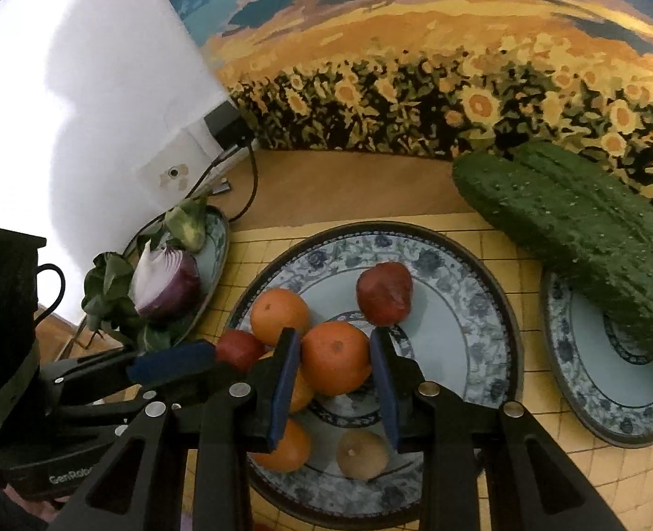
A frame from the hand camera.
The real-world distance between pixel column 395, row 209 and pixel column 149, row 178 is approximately 314 millimeters.
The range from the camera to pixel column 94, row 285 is 191 millimeters.
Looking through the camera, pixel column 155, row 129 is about 279 millimeters away.
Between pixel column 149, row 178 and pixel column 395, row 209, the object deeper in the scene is pixel column 149, row 178.
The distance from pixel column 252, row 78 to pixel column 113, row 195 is 243 millimeters.
